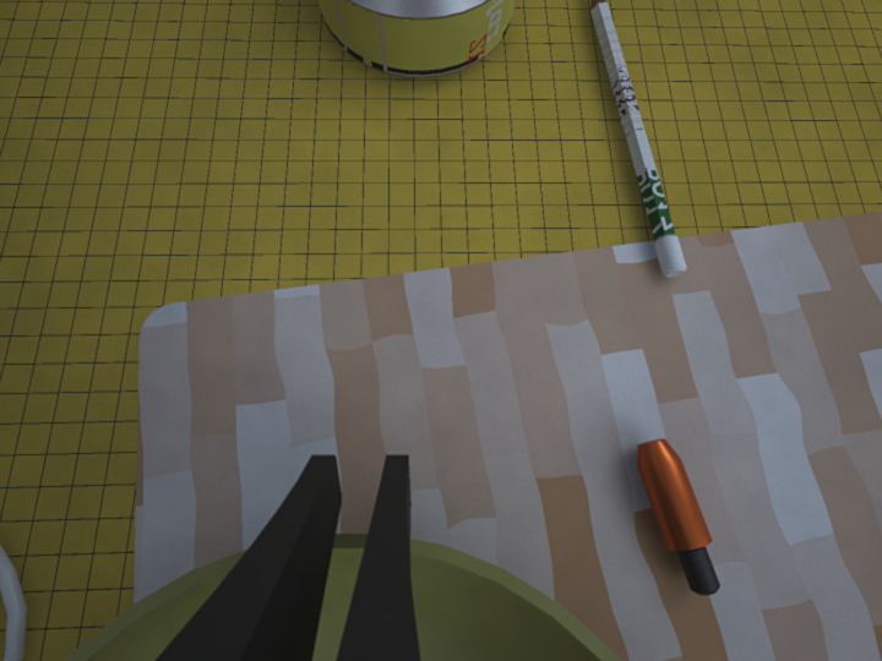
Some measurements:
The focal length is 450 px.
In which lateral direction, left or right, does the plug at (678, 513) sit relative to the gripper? From what I can see, right.
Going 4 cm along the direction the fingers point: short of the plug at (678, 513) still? no
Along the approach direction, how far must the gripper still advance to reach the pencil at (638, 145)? It's 11.9 cm.
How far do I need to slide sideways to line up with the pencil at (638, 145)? 9.5 cm right or so.
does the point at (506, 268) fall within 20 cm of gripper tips yes
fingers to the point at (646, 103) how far approx 19.2 cm
